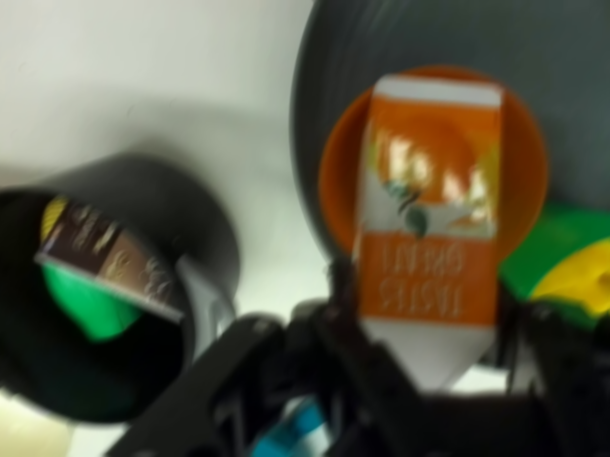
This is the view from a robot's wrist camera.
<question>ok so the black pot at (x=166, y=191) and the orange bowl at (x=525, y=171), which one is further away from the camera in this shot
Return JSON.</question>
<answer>{"result": "black pot"}</answer>
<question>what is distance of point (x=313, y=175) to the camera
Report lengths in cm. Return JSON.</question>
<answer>{"result_cm": 22.2}</answer>
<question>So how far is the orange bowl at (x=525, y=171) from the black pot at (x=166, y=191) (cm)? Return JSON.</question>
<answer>{"result_cm": 15.0}</answer>
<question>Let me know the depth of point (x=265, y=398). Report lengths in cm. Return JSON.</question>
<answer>{"result_cm": 11.8}</answer>
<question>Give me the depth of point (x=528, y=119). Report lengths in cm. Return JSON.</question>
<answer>{"result_cm": 15.0}</answer>
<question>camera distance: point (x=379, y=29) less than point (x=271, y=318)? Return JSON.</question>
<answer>{"result": false}</answer>
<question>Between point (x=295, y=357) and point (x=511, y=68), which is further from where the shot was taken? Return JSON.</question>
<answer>{"result": "point (x=511, y=68)"}</answer>
